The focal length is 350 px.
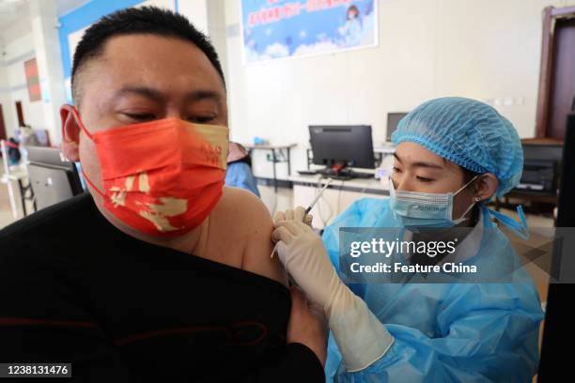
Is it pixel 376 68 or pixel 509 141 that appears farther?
pixel 376 68

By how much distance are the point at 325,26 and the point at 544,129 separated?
3151mm

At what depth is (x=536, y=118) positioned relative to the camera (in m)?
4.00

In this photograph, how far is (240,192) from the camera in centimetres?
86

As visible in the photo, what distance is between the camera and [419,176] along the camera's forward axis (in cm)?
105

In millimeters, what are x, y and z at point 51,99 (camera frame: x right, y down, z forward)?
(-5547, -2173, 8289)

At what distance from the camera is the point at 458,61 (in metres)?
4.34

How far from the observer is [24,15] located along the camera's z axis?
889 centimetres

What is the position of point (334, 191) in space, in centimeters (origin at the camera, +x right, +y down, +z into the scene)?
(42, 0, 315)

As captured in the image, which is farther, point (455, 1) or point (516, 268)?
point (455, 1)

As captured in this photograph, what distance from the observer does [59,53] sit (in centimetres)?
845

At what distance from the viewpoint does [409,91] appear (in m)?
4.77

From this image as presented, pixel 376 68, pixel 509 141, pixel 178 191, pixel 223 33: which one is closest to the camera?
pixel 178 191

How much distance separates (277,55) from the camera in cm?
579

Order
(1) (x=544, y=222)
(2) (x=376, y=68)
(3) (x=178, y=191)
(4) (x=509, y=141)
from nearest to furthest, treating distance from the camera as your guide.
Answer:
(3) (x=178, y=191) → (4) (x=509, y=141) → (1) (x=544, y=222) → (2) (x=376, y=68)

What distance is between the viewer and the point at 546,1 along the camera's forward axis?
3.75 meters

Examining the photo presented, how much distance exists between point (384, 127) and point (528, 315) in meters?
4.52

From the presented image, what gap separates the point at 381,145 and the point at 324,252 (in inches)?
170

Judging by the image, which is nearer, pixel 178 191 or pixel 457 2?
pixel 178 191

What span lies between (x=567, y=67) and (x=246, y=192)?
4724 mm

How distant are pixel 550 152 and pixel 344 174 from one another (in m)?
1.90

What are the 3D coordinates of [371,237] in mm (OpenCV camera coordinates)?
(275, 152, 1155)

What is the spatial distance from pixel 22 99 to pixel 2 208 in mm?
8540
